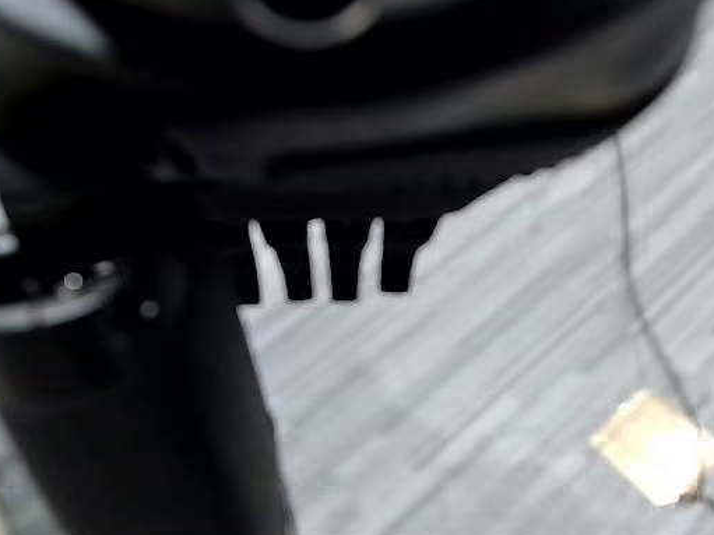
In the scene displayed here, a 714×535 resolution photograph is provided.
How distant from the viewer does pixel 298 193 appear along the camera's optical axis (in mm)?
67

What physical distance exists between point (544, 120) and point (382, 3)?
2.5cm

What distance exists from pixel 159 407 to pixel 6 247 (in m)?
0.032

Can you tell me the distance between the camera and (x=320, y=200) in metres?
0.070

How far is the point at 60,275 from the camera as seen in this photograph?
59 millimetres

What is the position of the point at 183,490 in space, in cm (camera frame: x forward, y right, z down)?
(6.6, -2.9, 3.7)

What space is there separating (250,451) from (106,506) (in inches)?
0.95

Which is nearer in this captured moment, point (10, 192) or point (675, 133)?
point (10, 192)

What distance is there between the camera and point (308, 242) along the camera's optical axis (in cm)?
11.9

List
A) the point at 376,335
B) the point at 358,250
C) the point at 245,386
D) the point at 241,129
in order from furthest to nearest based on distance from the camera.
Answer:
the point at 376,335 → the point at 358,250 → the point at 245,386 → the point at 241,129

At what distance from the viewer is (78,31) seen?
0.150 feet

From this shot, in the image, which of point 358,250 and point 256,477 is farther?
point 358,250

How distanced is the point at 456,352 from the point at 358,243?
2.101 ft

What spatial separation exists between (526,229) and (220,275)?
0.850 m

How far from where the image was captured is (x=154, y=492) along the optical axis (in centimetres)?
6.4

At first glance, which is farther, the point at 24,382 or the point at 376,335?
the point at 376,335

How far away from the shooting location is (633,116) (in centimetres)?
6.5

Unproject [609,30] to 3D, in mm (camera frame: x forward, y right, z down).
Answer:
(51, 29, -27)

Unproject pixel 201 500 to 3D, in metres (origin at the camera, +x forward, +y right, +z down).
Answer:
(0.068, -0.027, 0.040)

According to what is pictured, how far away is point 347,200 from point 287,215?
0.042 ft

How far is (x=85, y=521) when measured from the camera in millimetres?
65

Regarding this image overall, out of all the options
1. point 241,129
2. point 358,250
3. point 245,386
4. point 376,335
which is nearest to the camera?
point 241,129

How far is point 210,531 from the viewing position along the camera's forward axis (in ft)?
0.232
